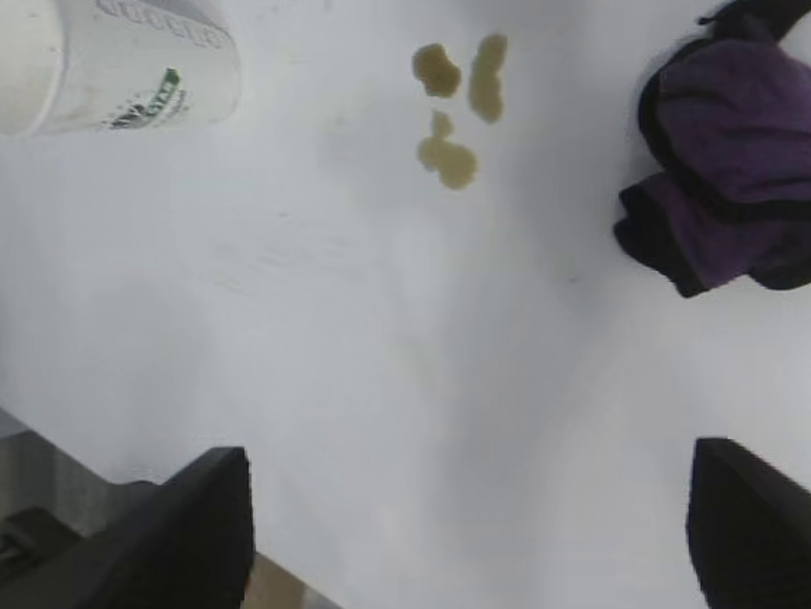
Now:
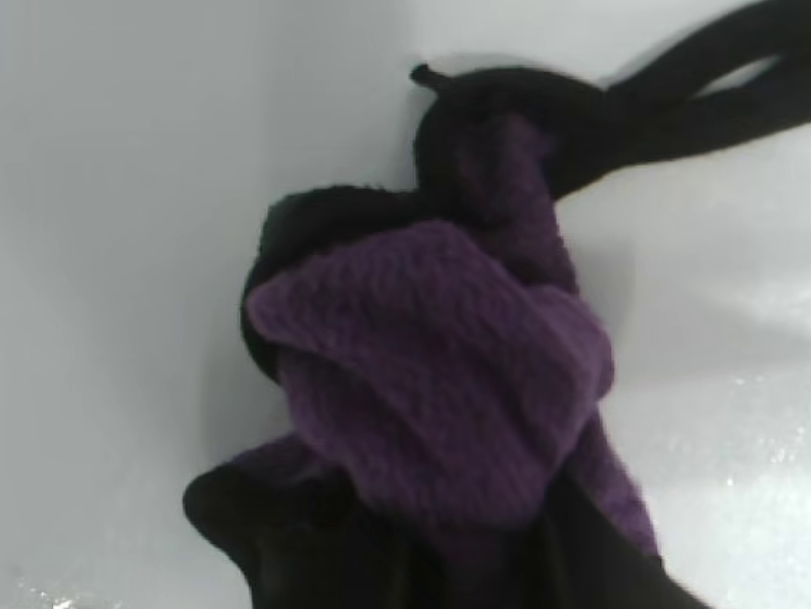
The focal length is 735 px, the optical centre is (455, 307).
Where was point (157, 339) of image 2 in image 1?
[629, 133]
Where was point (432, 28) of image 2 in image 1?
out of view
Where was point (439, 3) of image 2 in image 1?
out of view
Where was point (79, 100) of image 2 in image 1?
[606, 26]
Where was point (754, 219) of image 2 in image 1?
out of view
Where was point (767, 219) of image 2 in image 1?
out of view
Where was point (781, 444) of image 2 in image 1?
out of view
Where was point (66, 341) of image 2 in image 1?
[584, 141]
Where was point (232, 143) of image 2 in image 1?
[676, 32]
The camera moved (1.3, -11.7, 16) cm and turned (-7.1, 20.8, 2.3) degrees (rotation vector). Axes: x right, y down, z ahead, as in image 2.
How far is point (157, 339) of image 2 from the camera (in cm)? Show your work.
Same point in image 1: (629, 133)
Lens distortion: small
Corrected for the turn = (629, 133) rotated by (7.1, -20.8, -2.3) degrees = (350, 35)
Parallax in y = 35 - 339 = -304 px
Pixels from centre = 35 - 307 = -272 px
Depth = (focal length · move down - pixels from centre · move ahead) / parallax = (735 · (-11.7) - (-272) · 16) / (-304) = (-8599.5 - (-4352)) / (-304) = -4247.5 / (-304) = 14.0 cm
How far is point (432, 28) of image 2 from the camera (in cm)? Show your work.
Same point in image 1: out of view, so can't triangulate
Depth ≈ 11.7 cm
